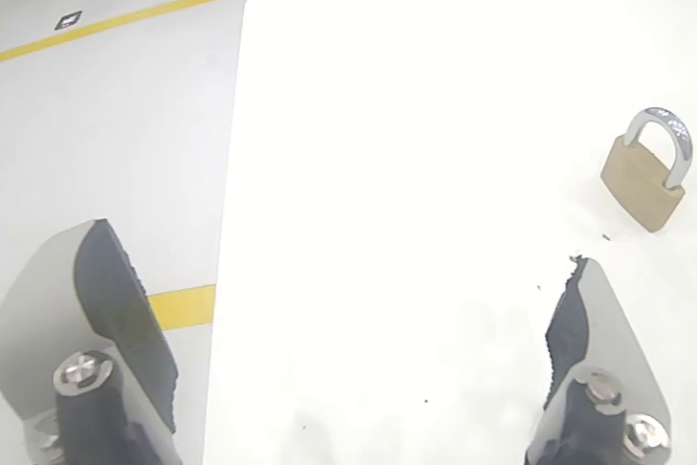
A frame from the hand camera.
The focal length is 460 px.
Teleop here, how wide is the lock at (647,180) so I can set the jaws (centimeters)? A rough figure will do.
Just about 4 cm.
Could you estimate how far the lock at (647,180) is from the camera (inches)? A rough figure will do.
Close to 9 in.
